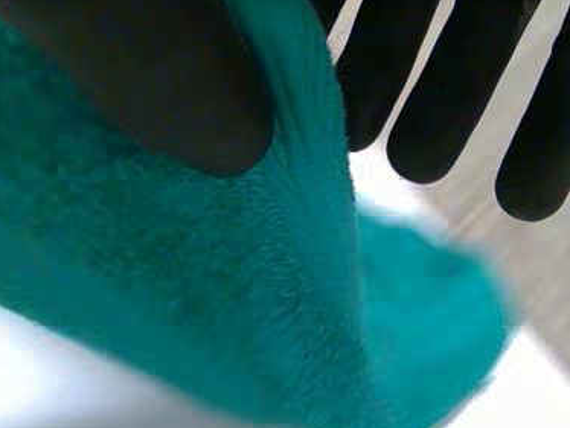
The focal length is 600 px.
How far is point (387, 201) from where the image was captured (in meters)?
0.54

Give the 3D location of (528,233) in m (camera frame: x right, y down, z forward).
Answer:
(0.234, 0.019, 0.558)

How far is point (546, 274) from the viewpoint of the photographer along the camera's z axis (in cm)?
54.0

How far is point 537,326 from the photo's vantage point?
0.54 metres

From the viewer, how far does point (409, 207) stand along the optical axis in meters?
0.57

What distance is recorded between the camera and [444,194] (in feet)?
2.05

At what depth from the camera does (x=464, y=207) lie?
608 mm

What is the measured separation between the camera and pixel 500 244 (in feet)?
1.89

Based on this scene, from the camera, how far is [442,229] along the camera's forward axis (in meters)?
0.61

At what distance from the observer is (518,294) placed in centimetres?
55.5
